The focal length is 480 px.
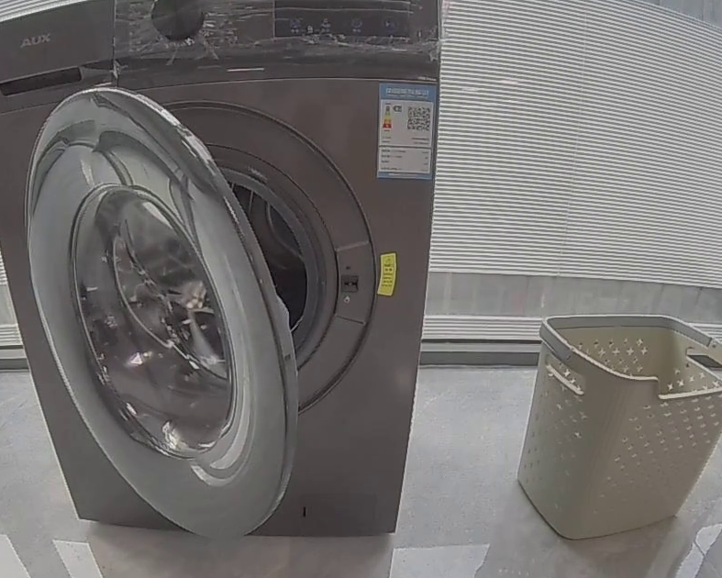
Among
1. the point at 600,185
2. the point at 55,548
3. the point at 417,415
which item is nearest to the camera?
the point at 55,548

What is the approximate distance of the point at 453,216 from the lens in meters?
1.386

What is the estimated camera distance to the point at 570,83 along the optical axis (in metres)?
1.296

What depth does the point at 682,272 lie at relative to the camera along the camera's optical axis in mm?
1536

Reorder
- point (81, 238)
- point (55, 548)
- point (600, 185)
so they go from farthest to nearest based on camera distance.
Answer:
point (600, 185) > point (55, 548) > point (81, 238)

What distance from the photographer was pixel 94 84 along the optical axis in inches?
20.09

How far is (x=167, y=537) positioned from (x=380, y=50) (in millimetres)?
818

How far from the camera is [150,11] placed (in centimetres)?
49.2

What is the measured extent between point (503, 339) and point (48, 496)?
1.358m

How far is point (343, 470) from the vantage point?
70.6 centimetres

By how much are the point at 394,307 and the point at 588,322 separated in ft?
1.644

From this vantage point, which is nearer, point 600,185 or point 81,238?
point 81,238

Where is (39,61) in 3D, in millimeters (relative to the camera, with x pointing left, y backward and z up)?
(371, -485, 295)

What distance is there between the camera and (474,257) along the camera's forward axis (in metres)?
1.439

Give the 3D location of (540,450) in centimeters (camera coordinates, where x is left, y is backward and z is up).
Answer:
(-34.7, -84.8, -29.1)

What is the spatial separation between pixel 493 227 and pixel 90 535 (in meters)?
1.290

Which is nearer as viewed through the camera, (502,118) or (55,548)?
(55,548)

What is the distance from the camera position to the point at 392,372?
65.9cm

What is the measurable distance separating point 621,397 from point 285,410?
22.46 inches

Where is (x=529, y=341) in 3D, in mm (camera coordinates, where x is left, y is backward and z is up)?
(-556, -1541, -158)

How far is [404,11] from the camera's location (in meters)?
0.520

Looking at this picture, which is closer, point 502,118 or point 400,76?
point 400,76

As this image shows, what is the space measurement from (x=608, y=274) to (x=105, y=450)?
59.98 inches
